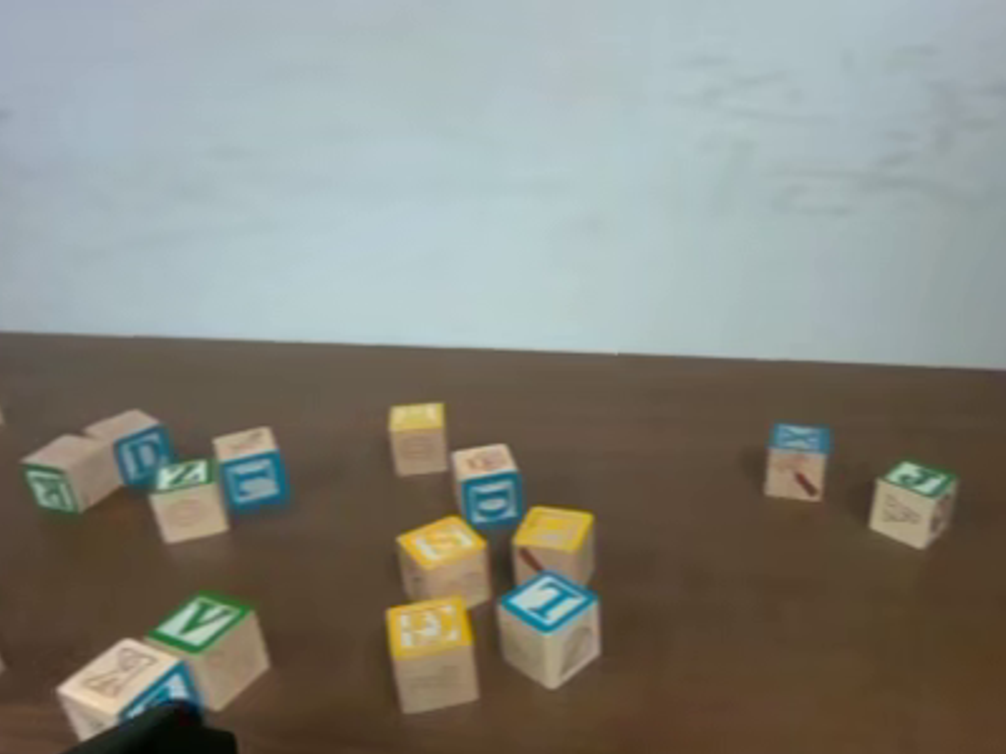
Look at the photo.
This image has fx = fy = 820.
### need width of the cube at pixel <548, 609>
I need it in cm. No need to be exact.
Approximately 4 centimetres.

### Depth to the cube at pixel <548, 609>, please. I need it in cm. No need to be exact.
About 33 centimetres.

